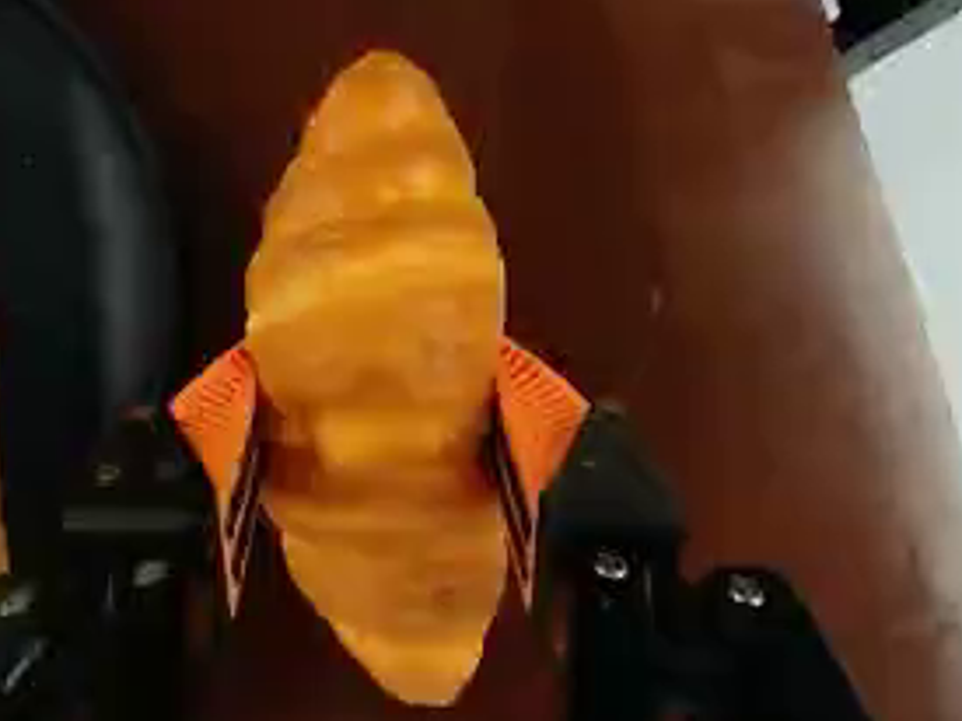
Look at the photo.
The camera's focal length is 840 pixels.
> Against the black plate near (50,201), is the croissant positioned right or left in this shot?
right
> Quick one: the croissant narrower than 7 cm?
yes
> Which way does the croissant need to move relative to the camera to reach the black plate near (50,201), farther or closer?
farther
